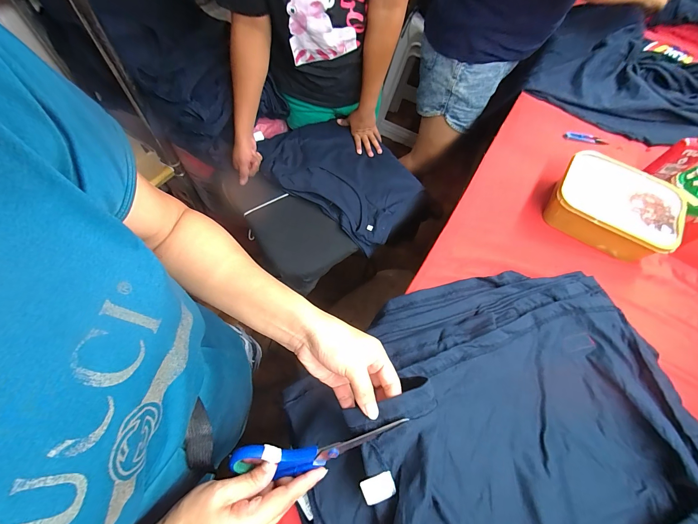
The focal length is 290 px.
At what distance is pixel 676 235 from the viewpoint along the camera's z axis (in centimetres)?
49.8

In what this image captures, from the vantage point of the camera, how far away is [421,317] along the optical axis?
1.478ft

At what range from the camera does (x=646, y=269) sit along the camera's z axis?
53.7 cm

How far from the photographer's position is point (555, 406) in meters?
0.391

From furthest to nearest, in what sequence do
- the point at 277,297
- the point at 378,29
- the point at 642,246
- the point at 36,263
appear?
the point at 378,29
the point at 642,246
the point at 277,297
the point at 36,263

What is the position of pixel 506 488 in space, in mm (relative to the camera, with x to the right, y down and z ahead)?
(186, 266, 345)

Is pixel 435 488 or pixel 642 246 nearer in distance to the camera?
pixel 435 488

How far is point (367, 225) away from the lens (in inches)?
29.59

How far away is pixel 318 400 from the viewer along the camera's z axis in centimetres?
38.8

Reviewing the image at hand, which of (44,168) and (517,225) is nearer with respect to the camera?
(44,168)

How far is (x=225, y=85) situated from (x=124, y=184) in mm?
594

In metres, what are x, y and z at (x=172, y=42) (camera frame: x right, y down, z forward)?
(-0.435, -0.543, 0.725)

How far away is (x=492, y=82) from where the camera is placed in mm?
855

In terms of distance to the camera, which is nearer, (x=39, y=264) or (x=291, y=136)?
(x=39, y=264)

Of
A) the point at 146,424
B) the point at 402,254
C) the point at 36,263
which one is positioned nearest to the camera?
the point at 36,263

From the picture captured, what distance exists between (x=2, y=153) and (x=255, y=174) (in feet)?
2.141

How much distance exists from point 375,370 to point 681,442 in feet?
1.222

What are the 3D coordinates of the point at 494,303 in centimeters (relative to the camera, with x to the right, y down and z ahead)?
(23.1, 6.7, 46.6)

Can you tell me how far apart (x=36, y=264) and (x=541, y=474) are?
0.509m

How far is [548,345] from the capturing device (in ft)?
1.388

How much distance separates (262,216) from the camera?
0.760 metres

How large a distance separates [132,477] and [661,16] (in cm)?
172.6

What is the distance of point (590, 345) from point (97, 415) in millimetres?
560
